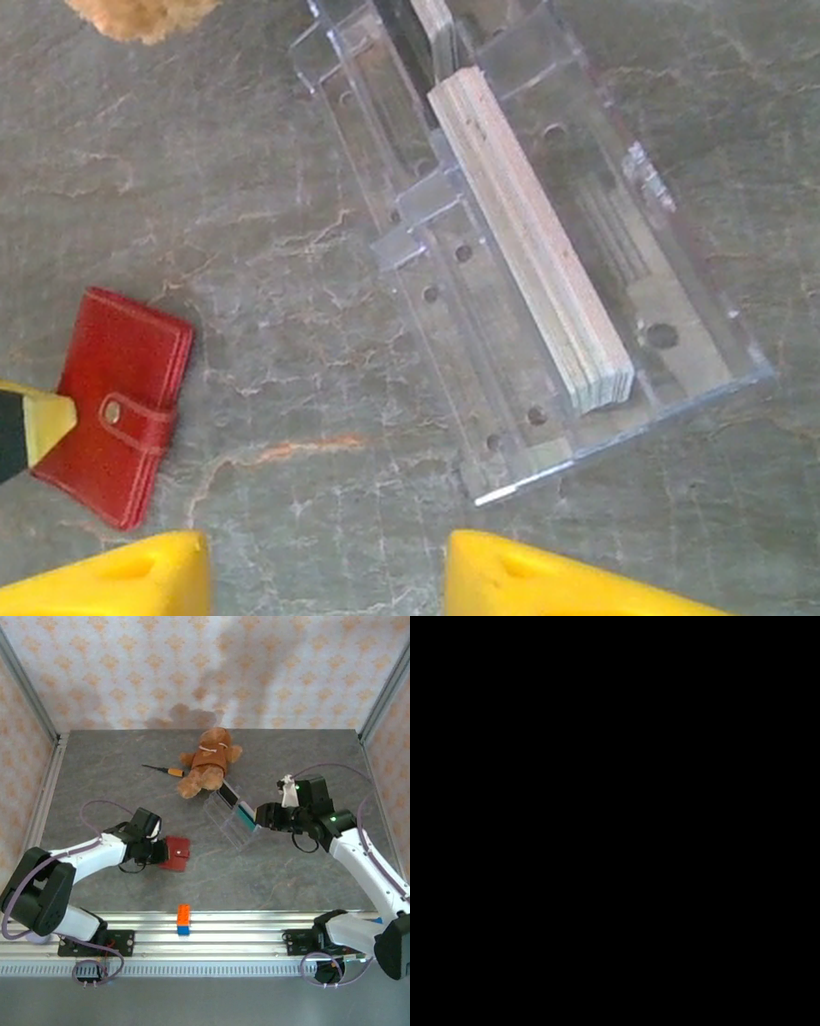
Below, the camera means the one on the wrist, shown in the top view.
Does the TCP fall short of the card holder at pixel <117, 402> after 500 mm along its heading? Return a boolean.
false

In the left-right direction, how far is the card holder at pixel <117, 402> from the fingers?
10.2 cm to the left

